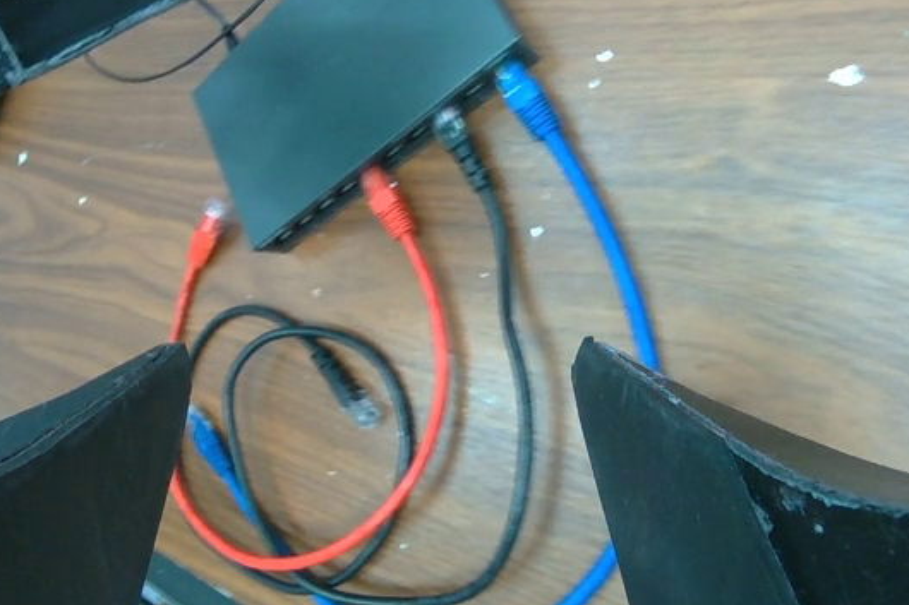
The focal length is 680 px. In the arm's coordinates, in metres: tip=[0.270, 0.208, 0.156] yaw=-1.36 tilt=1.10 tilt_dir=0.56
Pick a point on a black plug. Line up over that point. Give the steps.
Black plug: pixel (450, 127)
Where the gripper would land: (581, 355)
Gap right in the picture ≈ -0.044 m
Gap up in the picture ≈ 0.094 m
Picture right, in the arm's axes = (cos(yaw), sin(yaw)) = (cos(-1.36), sin(-1.36)) = (0.209, -0.978)
Picture up, in the arm's axes = (-sin(yaw), cos(yaw)) = (0.978, 0.209)
Move = gap right × picture right + gap up × picture up = -0.044 × (0.209, -0.978) + 0.094 × (0.978, 0.209) = (0.083, 0.063) m
Goal = tip + move = (0.270, 0.208) + (0.083, 0.063) = (0.353, 0.271) m
Length of the move = √(0.083² + 0.063²) = 0.104 m
Lined up to begin with (within 0.02 m)? 0.104 ≥ 0.02, so no
